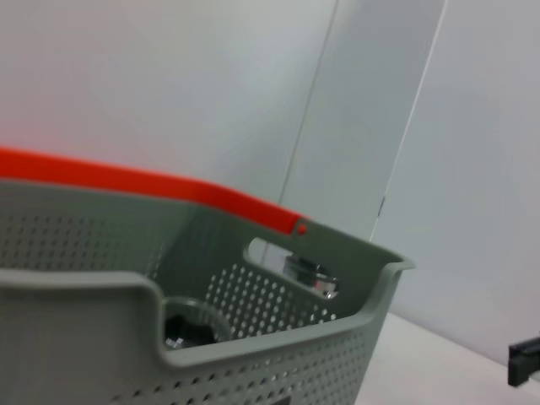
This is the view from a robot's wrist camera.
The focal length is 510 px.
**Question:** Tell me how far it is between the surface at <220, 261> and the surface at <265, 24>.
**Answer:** 0.274 m

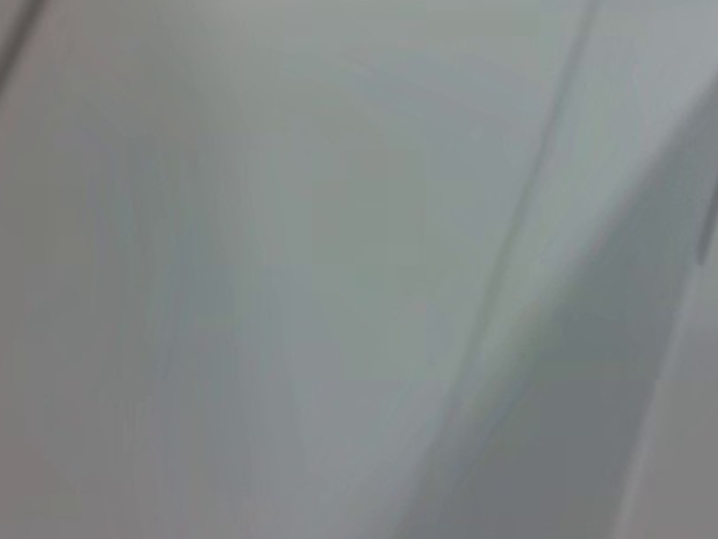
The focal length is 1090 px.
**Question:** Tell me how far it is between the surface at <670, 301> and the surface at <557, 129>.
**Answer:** 0.324 m

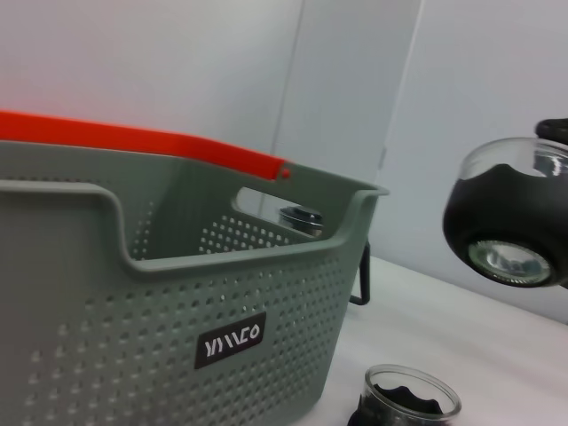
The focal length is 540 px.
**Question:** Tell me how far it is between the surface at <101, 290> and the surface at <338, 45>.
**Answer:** 0.657 m

